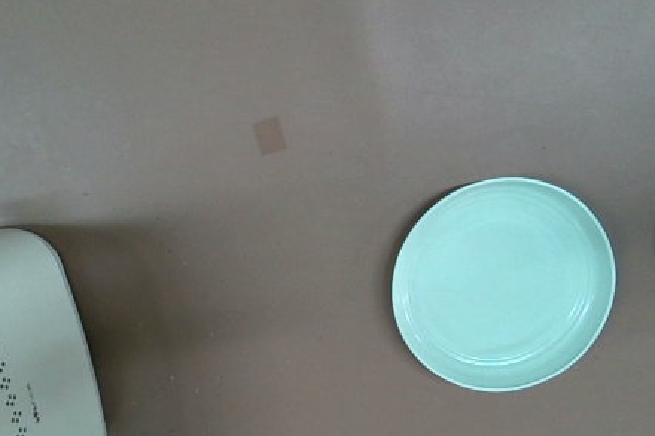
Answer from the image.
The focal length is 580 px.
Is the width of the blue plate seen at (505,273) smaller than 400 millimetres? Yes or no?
Yes.
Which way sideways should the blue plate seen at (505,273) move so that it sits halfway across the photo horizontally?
Left.
